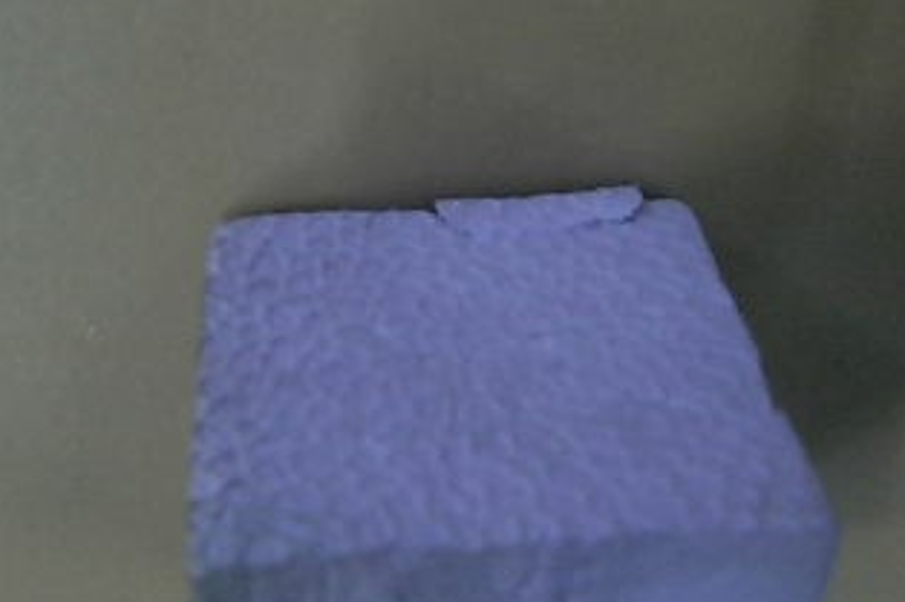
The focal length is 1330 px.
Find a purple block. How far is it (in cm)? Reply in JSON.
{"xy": [517, 528], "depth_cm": 12.0}
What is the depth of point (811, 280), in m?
0.174
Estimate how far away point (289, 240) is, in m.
0.159
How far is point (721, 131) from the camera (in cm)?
16.3
